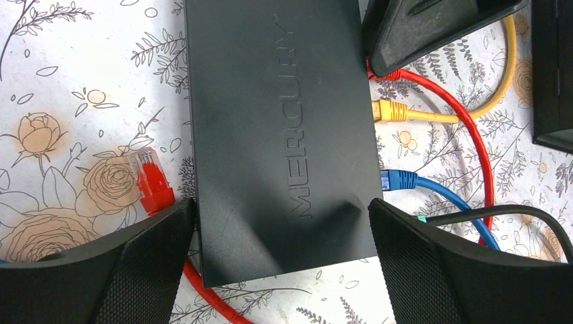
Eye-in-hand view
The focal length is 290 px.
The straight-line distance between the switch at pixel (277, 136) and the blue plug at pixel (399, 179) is 3.5 inches.
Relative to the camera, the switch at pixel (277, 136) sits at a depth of 5.8 inches.
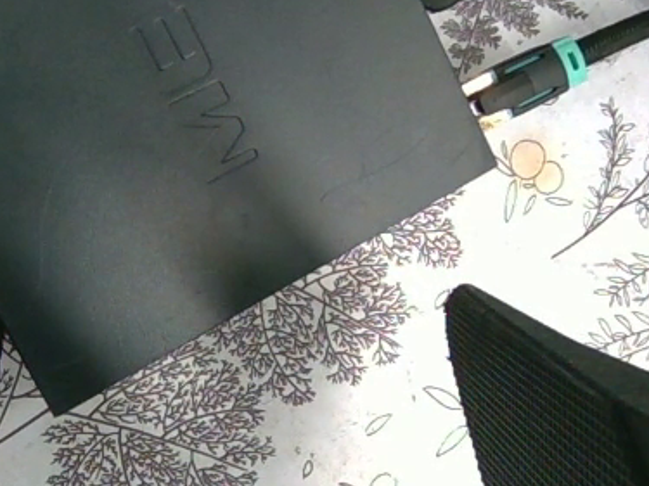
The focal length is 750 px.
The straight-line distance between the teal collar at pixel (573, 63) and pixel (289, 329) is 3.4 inches.
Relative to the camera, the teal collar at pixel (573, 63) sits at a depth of 6.6 inches.
